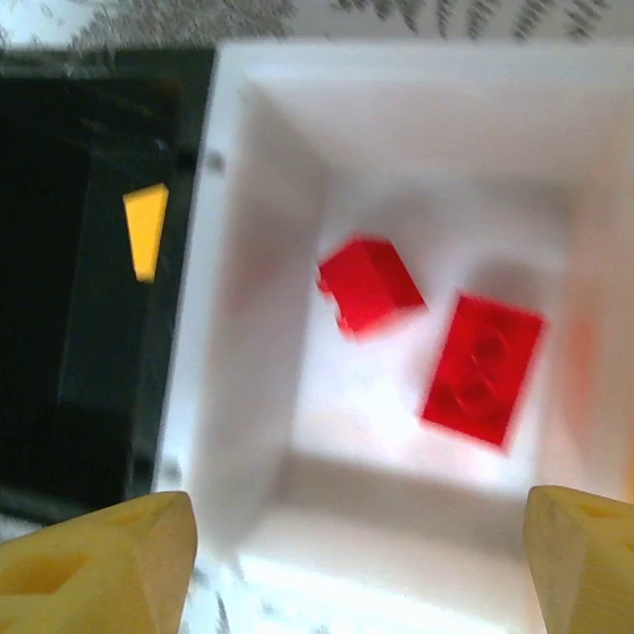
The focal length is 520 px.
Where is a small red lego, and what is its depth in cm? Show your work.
Pixel: (477, 382)
Edges: (461, 432), (503, 305)
Span in the image = sqrt((503 - 461)^2 + (432 - 305)^2) = 134 px
Real span ≈ 4.6 cm
Distance = focal length * real span / span in the image = 520 * 4.6 / 134 = 17.9 cm
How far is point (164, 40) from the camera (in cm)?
24.3
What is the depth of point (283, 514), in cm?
20.7
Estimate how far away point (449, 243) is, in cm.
20.3
